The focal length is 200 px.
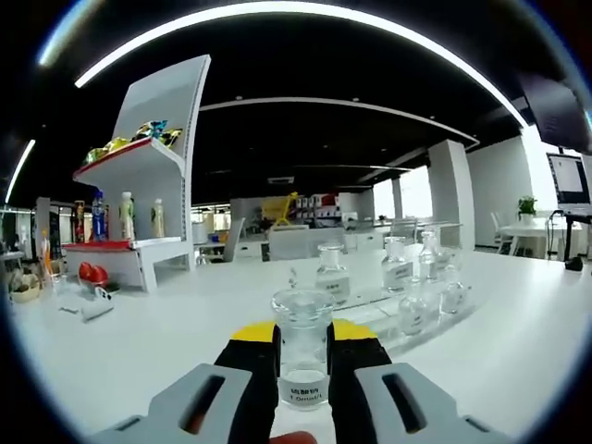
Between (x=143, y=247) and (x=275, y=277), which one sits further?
(x=275, y=277)

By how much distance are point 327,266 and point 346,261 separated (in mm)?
635

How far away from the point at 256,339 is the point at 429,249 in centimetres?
34.6

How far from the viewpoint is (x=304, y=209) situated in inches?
195.27

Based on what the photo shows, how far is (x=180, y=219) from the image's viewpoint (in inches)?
30.67

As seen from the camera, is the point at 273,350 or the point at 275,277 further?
the point at 275,277

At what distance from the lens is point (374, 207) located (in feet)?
17.02

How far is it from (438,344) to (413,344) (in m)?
0.04

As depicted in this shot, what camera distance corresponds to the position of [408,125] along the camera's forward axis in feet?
9.98

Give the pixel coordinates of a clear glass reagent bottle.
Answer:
(302, 356)

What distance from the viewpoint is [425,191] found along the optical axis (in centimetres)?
437.4

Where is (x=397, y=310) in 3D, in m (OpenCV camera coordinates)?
(0.134, 0.120, 0.233)

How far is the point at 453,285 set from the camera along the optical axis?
25.8 cm

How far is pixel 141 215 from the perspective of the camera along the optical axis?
723mm

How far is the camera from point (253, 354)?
6.9cm

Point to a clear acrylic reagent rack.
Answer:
[389,324]

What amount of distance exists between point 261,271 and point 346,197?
470.7cm

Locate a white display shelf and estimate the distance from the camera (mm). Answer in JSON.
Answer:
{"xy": [153, 176], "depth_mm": 714}

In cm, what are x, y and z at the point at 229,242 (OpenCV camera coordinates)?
(-62.4, 15.6, 161.0)

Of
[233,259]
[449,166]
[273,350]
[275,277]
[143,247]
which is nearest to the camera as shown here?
[273,350]
